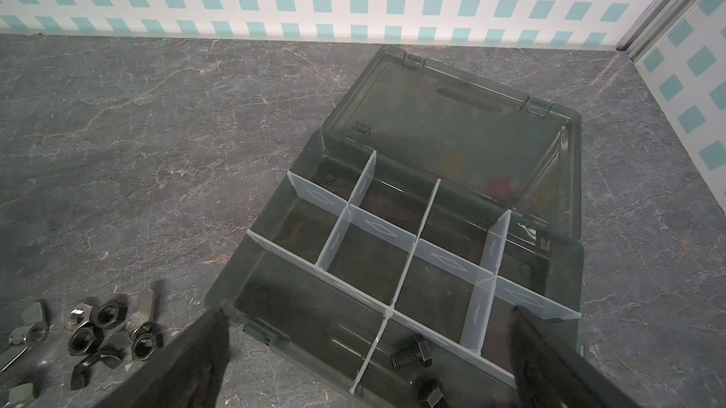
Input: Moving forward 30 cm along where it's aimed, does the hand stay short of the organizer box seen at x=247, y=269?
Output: no
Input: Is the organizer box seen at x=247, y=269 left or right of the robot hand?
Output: left
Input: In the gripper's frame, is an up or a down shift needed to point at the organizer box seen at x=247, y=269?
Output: down
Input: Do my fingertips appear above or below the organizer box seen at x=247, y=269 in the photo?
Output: below
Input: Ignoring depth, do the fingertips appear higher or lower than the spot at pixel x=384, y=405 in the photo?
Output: higher
